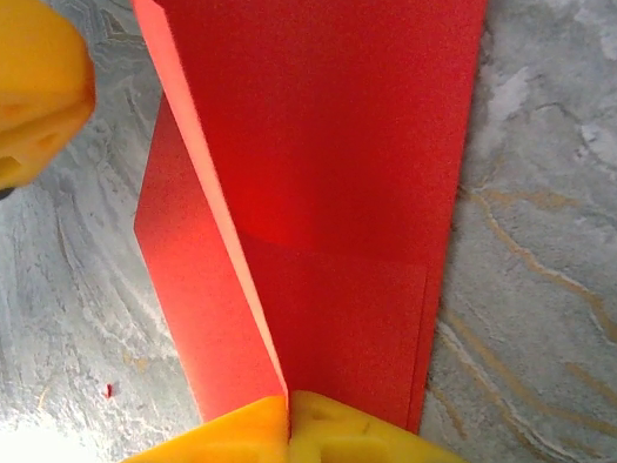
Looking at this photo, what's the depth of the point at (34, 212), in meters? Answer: It's about 0.178 m away.
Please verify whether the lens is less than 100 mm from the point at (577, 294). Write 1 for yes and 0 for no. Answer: 1
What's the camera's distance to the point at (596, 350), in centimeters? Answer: Roughly 7.2 cm.
